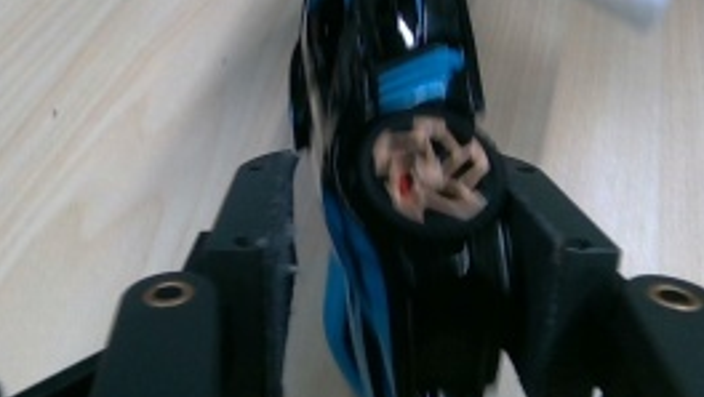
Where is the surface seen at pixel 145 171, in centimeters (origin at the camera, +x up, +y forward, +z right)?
(0.8, 16.4, -5.9)

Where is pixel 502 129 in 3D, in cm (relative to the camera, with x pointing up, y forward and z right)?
(2.0, 16.9, 4.4)

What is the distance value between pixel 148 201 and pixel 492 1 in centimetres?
13.1

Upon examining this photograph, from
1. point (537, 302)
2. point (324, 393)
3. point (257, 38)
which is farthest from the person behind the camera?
point (257, 38)

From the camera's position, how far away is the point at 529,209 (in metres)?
0.080

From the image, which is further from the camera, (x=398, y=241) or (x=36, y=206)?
(x=36, y=206)

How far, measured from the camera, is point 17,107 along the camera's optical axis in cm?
17.8

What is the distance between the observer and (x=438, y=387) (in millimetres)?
84

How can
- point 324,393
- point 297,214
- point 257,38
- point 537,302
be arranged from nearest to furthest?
point 537,302 < point 324,393 < point 297,214 < point 257,38

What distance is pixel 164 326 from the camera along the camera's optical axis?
6.3 cm

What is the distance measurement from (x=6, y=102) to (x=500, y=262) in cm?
16.8

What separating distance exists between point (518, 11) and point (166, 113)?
4.77 inches

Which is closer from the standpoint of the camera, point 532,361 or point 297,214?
point 532,361

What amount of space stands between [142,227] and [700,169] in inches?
6.00

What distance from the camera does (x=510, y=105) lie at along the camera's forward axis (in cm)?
17.4

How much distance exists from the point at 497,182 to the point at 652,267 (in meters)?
0.087

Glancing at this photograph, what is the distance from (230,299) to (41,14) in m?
0.177

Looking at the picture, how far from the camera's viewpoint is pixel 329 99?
0.095 metres

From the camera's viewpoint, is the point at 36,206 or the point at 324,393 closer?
the point at 324,393

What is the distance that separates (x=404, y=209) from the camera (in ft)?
0.253

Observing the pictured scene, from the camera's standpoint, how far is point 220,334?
2.56 inches

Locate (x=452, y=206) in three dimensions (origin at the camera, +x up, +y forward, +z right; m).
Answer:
(-0.001, 0.078, 0.013)

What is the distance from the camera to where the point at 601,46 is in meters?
0.185
